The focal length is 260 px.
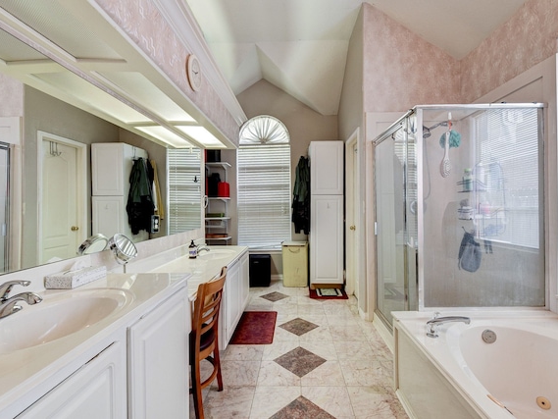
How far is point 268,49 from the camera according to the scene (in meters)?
3.20

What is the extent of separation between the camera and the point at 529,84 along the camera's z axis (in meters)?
1.71

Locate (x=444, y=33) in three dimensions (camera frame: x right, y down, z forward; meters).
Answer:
(1.51, -1.59, 2.29)

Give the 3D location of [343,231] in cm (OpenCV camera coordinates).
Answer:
(90, 30, 353)

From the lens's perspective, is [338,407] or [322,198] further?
[322,198]

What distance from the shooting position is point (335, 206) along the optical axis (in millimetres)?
3489

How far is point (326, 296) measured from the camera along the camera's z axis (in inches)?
130

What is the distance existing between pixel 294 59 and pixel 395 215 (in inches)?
93.7

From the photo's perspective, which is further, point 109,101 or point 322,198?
point 322,198

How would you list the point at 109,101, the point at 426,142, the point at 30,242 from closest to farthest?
the point at 30,242 < the point at 109,101 < the point at 426,142

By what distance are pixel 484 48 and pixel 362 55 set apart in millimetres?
1010

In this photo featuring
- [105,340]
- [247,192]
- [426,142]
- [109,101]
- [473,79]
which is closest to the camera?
[105,340]

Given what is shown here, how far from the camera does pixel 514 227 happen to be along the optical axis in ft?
5.80

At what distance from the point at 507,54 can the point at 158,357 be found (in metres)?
2.95

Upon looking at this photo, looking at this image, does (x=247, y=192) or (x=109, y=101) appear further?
(x=247, y=192)

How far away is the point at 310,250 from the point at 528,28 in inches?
114

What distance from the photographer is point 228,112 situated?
111 inches

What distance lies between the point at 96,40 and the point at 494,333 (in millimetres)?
2470

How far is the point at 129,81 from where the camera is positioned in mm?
1415

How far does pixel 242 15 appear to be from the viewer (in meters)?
2.72

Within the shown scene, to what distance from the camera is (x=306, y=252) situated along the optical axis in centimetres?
371

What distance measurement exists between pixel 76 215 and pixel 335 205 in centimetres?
282

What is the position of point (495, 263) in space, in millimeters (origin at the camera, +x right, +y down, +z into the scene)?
(1608, 399, 1854)
